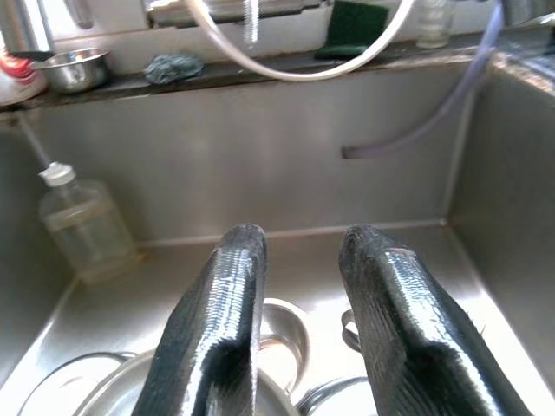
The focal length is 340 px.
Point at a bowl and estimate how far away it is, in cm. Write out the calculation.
Pixel: (75, 71)
Edge pixels: (47, 77), (107, 65)
Size in the image = sqrt((107 - 47)^2 + (77 - 65)^2) = 61 px
Physical size: about 6.9 cm
Depth = focal length * physical size / size in the image = 340 * 6.9 / 61 = 38.5 cm
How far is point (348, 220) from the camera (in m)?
0.49
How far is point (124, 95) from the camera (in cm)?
38.8
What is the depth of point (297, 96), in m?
0.39
